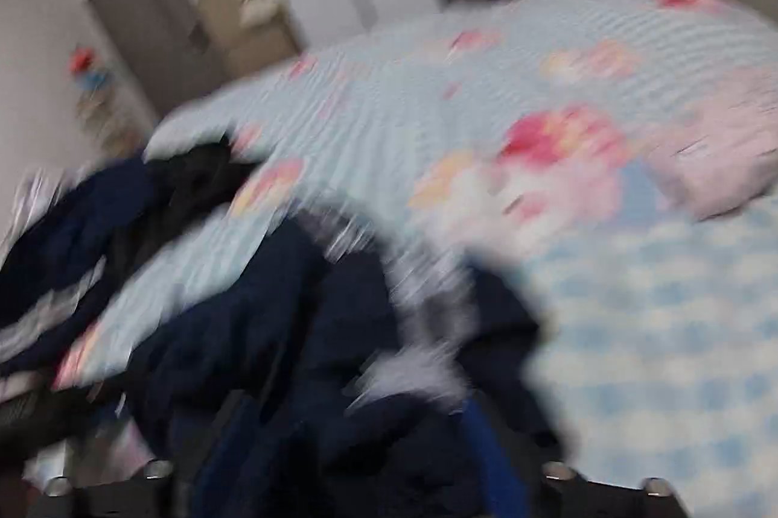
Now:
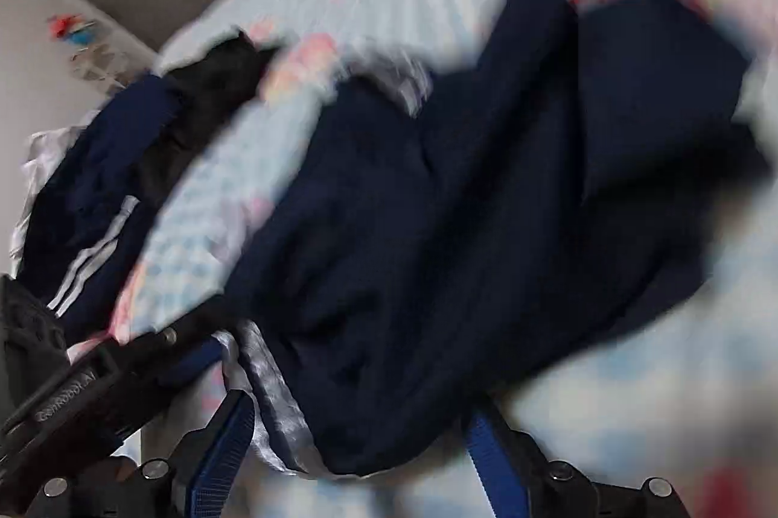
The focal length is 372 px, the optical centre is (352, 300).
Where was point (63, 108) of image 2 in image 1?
[61, 147]
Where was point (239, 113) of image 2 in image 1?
[210, 215]
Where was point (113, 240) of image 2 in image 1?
[77, 298]
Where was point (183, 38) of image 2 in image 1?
[177, 121]
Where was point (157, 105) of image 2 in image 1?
[139, 187]
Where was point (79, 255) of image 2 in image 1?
[47, 294]
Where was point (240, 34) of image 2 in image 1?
[223, 139]
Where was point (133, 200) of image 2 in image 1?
[102, 268]
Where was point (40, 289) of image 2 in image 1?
[1, 314]
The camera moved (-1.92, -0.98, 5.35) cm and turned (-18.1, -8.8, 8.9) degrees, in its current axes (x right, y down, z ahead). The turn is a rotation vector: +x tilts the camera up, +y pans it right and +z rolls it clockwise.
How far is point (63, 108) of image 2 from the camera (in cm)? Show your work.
Match in image 1: (61, 147)
Lens distortion: too large to triangulate
Depth ≈ 159.5 cm
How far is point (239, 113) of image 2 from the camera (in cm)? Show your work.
Match in image 1: (210, 215)
Lens distortion: too large to triangulate
Depth ≈ 38.1 cm
